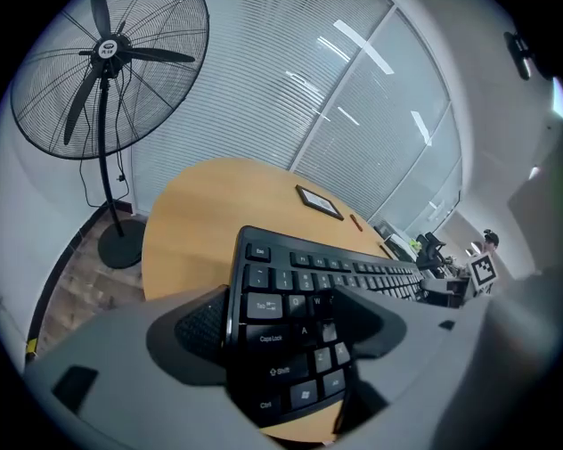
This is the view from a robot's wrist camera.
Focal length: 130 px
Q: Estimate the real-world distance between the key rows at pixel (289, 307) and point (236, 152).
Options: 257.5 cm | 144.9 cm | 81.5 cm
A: 81.5 cm
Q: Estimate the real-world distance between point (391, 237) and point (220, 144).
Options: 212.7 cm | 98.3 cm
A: 98.3 cm
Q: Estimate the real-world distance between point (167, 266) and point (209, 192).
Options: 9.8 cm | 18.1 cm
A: 18.1 cm
